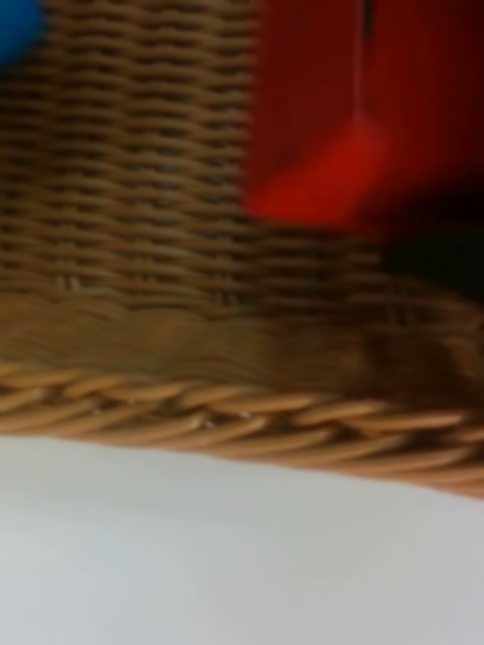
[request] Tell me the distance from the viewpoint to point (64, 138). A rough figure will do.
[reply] That's 19 cm.
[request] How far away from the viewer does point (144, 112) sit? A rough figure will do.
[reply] About 19 cm.
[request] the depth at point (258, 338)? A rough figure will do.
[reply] I'd say 15 cm.
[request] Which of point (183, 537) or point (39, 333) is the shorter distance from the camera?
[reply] Point (39, 333), I think.
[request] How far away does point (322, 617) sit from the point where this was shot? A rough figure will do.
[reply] Depth: 17 cm.
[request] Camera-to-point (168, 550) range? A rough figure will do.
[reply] 18 cm, roughly.
